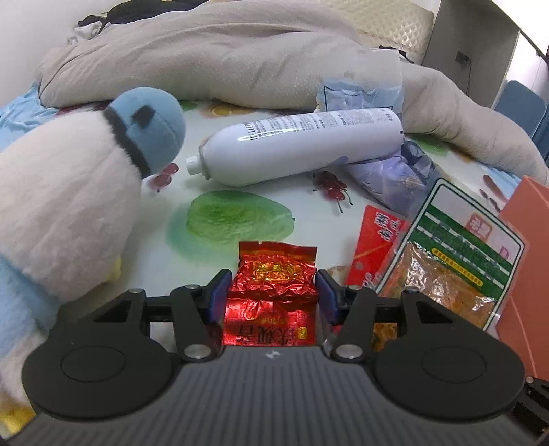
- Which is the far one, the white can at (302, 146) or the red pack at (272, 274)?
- the white can
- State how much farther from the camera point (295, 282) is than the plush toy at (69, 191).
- 5.9 centimeters
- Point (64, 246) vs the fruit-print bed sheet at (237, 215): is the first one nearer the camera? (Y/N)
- Y
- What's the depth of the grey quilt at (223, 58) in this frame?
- 32.3 centimeters
